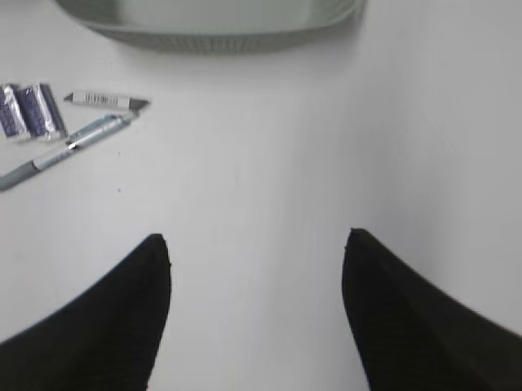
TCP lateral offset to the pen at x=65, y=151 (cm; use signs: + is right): -15.8
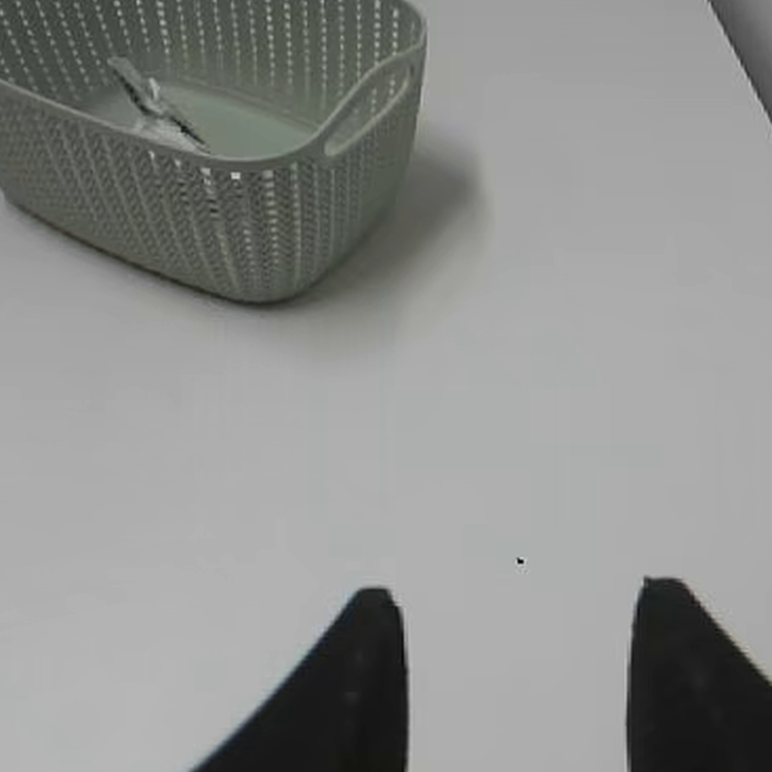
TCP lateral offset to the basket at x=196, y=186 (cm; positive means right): -12.1
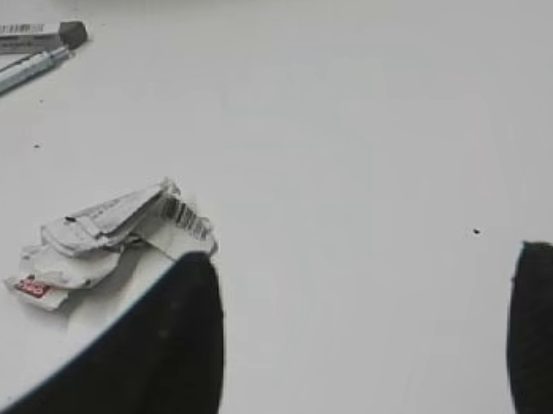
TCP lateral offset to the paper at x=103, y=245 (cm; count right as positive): -11.8
